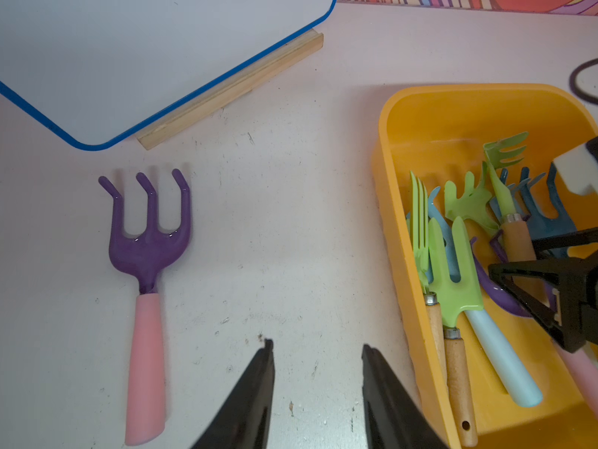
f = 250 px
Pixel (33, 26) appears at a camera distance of 15 centimeters.
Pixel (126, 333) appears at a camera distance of 23 centimeters.
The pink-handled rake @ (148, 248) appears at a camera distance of 24 centimeters.
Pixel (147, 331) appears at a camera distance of 22 centimeters.
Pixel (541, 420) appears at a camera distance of 23 centimeters.
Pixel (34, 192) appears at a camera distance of 26 centimeters.
